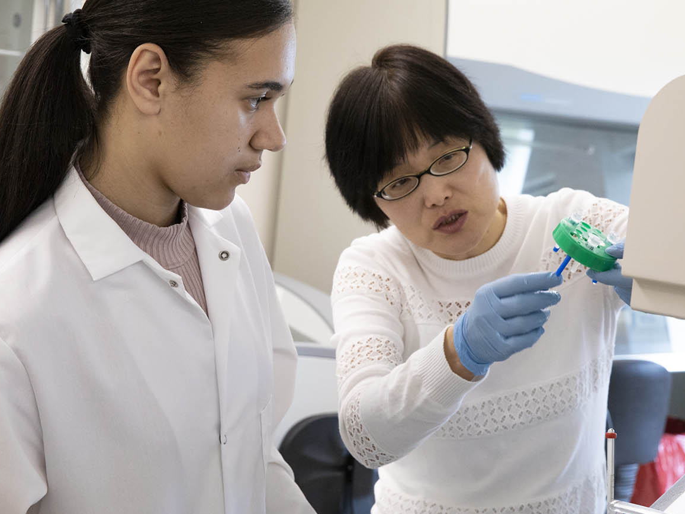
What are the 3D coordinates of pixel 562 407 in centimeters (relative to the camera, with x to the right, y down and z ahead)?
(35, 24, 123)

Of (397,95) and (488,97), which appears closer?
(397,95)

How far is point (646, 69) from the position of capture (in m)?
2.71

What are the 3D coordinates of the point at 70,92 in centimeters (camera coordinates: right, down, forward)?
(-34, -20, 94)

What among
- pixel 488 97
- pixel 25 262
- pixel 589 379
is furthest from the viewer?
pixel 488 97

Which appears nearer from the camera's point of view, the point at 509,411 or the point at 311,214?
the point at 509,411

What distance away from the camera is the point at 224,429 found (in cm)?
99

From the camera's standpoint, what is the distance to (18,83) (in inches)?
36.7

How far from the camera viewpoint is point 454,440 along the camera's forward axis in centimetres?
124

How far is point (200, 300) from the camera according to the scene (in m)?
1.06

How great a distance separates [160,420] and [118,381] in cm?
7

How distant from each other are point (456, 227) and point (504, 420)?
0.32 meters

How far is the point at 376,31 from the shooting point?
2.50 metres

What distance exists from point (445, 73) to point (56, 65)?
61cm

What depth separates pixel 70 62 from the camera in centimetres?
95

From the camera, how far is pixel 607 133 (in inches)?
109

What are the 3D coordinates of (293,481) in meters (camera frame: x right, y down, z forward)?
(-0.08, 0.35, 1.20)

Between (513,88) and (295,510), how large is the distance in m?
1.79

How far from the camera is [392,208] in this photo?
125 centimetres

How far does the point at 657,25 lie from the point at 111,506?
8.27 feet

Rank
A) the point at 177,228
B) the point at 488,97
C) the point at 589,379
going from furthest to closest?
the point at 488,97, the point at 589,379, the point at 177,228

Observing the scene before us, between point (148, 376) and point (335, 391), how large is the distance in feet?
3.41

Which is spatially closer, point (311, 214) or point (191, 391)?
point (191, 391)
